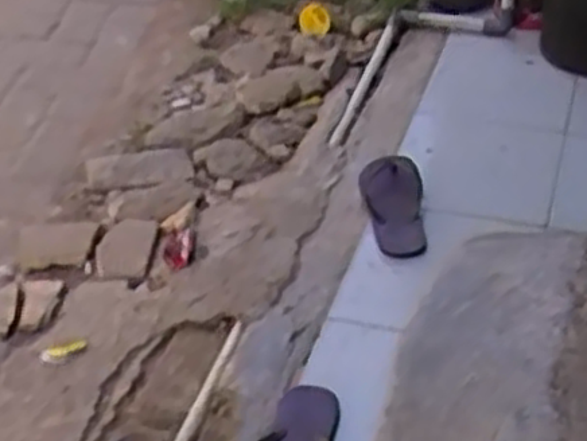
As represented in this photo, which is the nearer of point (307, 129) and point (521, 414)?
point (521, 414)

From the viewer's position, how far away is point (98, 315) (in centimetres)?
147.3

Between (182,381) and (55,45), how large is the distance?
1144 mm

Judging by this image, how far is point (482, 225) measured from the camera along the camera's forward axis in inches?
56.83

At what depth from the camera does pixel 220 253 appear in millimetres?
1514

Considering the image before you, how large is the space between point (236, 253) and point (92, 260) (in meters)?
0.252

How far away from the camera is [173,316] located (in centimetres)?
142.1

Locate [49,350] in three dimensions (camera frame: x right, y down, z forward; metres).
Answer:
(-0.360, 0.196, 1.406)

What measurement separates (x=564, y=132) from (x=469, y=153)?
188 millimetres

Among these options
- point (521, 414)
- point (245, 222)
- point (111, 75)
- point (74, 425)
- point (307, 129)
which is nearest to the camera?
point (521, 414)

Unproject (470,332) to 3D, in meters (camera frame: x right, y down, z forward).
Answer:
(0.246, 0.156, 1.239)

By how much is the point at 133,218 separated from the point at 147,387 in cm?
40.9

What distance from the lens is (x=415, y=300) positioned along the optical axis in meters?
1.329

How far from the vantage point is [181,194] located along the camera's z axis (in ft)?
5.592

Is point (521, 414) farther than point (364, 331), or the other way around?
point (364, 331)

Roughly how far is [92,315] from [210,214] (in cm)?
27.6

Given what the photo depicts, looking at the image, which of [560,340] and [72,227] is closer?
[560,340]

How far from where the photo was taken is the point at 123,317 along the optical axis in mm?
1458

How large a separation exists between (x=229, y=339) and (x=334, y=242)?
0.241 metres

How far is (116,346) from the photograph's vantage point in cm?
140.1

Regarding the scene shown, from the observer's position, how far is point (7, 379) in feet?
4.495

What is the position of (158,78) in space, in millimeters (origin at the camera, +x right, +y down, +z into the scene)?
(-283, -300, 2045)

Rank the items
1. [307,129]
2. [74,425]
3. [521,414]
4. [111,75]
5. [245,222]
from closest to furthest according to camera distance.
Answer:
[521,414]
[74,425]
[245,222]
[307,129]
[111,75]
